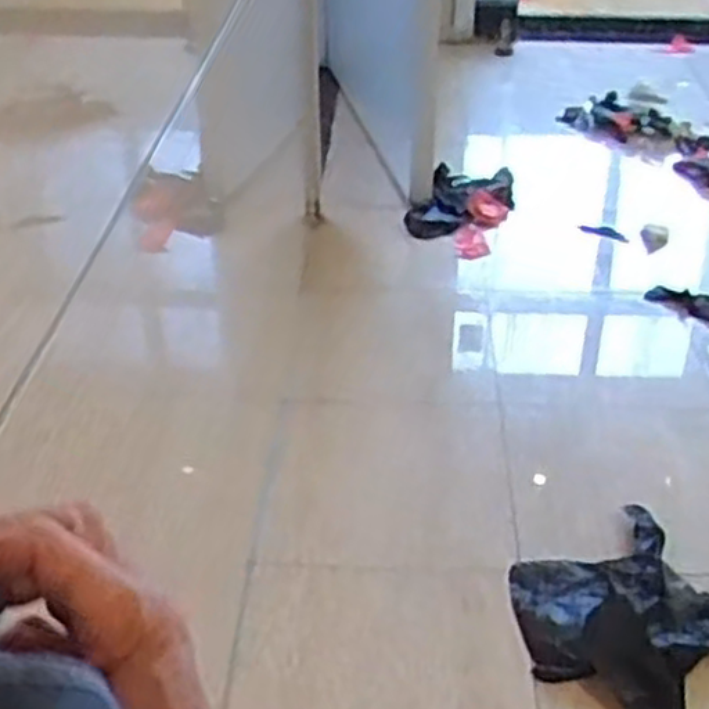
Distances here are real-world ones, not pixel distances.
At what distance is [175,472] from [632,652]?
556 mm

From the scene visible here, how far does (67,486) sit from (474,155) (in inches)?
44.17

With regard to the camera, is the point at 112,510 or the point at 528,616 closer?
the point at 528,616

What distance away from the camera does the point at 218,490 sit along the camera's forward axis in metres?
1.190

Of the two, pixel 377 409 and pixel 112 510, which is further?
pixel 377 409

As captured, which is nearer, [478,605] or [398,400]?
[478,605]

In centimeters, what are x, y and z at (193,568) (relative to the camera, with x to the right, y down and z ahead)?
(-17.3, 23.0, 108.1)

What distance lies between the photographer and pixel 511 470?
1.198m

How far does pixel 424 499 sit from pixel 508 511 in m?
0.099

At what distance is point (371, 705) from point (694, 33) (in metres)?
1.940

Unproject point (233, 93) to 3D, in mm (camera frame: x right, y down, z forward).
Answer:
(-233, -501, 1879)

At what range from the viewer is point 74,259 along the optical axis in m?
2.548

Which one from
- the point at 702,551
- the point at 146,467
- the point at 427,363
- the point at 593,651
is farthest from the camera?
the point at 427,363

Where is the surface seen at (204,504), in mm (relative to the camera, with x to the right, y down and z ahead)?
(-175, 175, 1168)

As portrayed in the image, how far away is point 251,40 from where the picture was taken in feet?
6.364

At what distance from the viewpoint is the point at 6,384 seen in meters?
2.241

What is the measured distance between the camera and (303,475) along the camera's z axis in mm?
1224

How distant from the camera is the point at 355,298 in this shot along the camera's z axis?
5.163 feet

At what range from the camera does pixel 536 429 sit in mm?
1250

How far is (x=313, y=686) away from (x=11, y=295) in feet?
5.189

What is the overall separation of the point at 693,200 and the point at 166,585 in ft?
3.904

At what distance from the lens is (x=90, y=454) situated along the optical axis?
1.207 metres

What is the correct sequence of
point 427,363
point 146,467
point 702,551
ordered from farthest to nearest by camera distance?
1. point 427,363
2. point 146,467
3. point 702,551
